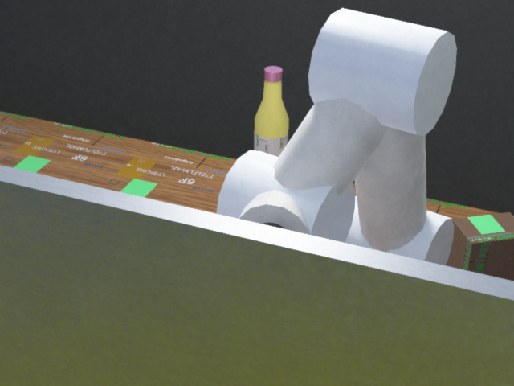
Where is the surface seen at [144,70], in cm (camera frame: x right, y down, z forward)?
(-27.1, -29.4, 206.0)

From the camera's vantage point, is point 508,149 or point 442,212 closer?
point 442,212

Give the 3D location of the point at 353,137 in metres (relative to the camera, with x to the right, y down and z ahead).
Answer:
(0.100, -0.057, 0.886)

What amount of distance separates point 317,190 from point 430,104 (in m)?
0.145

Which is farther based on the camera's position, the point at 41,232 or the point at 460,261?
the point at 460,261

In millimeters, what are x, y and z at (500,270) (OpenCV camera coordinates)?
(338, 108, 1192)

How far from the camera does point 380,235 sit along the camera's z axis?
103.4 cm

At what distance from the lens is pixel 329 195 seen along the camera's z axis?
906 mm

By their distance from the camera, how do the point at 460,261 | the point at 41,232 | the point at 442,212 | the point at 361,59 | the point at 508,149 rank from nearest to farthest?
the point at 41,232 < the point at 361,59 < the point at 460,261 < the point at 442,212 < the point at 508,149

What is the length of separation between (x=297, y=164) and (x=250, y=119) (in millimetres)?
1118

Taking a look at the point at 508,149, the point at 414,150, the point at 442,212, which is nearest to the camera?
the point at 414,150

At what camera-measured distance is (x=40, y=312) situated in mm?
693

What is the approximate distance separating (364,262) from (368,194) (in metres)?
0.440

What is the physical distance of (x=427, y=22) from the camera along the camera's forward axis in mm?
1751

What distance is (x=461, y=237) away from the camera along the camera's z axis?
3.887 ft

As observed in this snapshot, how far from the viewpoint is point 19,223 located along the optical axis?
0.652 meters

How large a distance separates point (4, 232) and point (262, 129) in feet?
2.807

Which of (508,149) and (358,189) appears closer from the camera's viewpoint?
(358,189)

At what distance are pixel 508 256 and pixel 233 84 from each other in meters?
0.962

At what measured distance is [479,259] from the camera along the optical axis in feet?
3.845

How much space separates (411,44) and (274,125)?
0.647 meters

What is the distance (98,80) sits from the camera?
2123 millimetres

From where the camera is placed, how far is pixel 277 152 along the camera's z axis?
4.927ft
